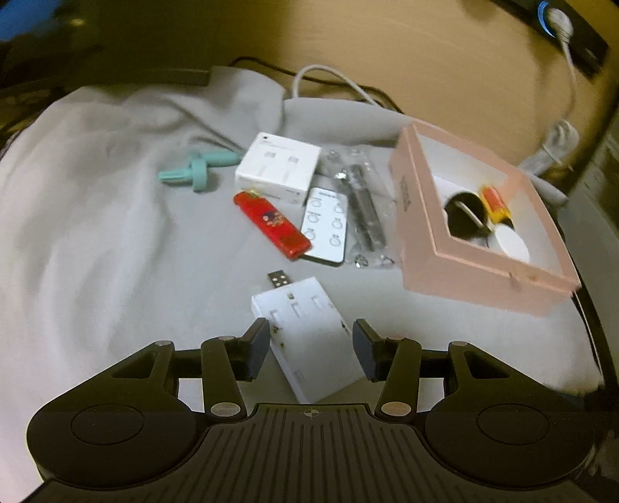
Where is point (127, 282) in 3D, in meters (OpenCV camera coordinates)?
(-0.130, 0.022, 0.176)

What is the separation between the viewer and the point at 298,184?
252 mm

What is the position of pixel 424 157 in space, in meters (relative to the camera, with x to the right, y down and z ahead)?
(0.110, -0.091, 0.259)

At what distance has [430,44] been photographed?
11.76 inches

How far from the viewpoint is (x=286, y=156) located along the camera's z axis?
27.0cm

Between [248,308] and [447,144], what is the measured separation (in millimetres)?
304

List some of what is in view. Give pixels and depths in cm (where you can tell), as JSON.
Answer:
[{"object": "white USB card reader", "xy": [310, 332]}, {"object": "pink box", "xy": [479, 247], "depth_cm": 19.3}, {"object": "white cable box", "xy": [278, 168]}, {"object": "red lighter", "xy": [271, 224], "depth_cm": 23.1}, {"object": "white remote", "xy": [324, 224], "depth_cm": 25.2}]

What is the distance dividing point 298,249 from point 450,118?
1.099 ft

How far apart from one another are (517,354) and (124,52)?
519 millimetres

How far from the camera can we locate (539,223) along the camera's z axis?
0.902 feet

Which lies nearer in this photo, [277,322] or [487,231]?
[277,322]

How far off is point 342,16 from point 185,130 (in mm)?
254

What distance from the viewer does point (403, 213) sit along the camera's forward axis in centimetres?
27.4

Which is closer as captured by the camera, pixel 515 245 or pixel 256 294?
pixel 256 294

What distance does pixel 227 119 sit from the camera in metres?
0.293

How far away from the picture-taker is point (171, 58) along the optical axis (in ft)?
0.747

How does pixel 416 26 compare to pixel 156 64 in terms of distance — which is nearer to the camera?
pixel 156 64

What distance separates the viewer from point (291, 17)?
0.300m
